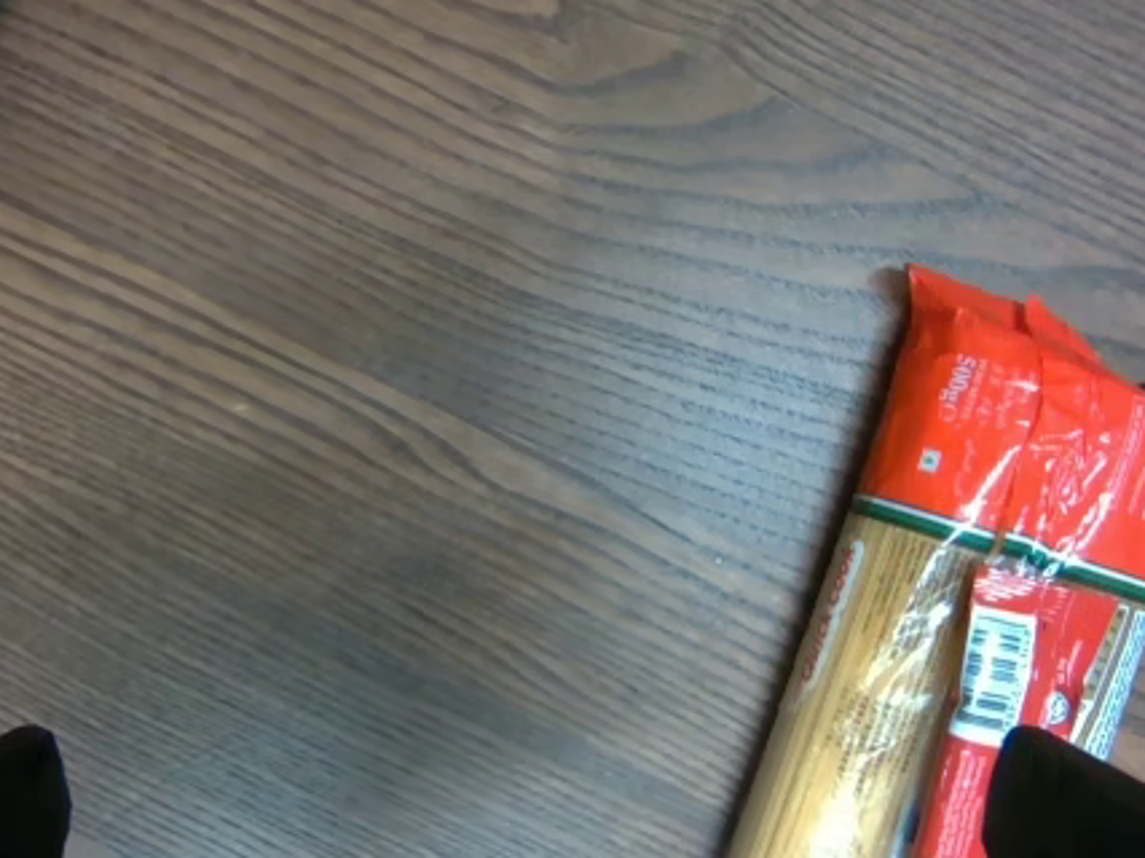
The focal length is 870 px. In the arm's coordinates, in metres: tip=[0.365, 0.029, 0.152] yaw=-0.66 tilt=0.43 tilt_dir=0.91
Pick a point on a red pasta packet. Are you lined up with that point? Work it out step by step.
Red pasta packet: at (1084, 497)
Where the gripper would land: (511, 573)
Error right in the image ~ 0.142 m
Error up in the image ~ 0.026 m
Image right, in the arm's axes = (cos(yaw), sin(yaw)) = (cos(-0.66), sin(-0.66)) = (0.790, -0.613)
Image up, in the arm's axes = (-sin(yaw), cos(yaw)) = (0.613, 0.790)
Move = error right * image right + error up * image up = 0.142 * (0.790, -0.613) + 0.026 * (0.613, 0.790) = (0.128, -0.067) m
Target = tip + move = (0.365, 0.029) + (0.128, -0.067) = (0.493, -0.038) m
Distance to move = sqrt(0.128**2 + (-0.067)**2) = 0.144 m
Lined up (within 0.02 m)? 0.144 >= 0.02, so no
